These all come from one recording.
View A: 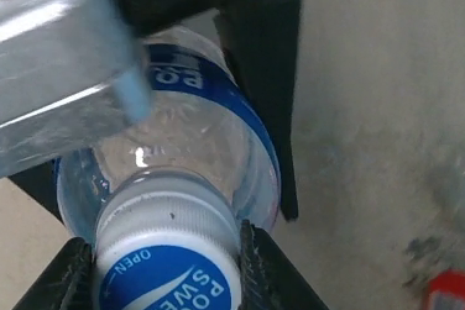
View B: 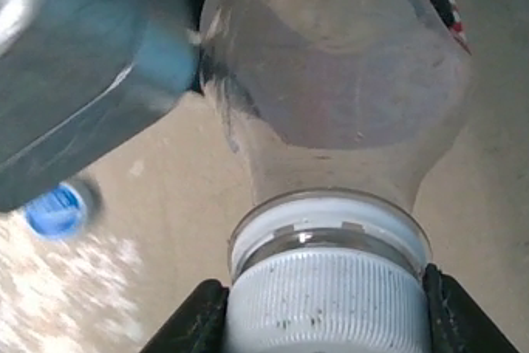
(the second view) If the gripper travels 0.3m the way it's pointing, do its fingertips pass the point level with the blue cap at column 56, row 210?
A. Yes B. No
A. Yes
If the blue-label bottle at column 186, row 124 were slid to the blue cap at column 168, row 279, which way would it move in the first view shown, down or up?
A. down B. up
A. down
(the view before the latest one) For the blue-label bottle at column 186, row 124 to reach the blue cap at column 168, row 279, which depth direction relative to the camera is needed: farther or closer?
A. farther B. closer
B. closer
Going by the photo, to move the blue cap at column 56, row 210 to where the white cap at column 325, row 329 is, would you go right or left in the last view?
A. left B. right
B. right
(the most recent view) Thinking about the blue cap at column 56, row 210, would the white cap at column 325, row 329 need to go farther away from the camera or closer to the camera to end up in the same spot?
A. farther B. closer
A. farther
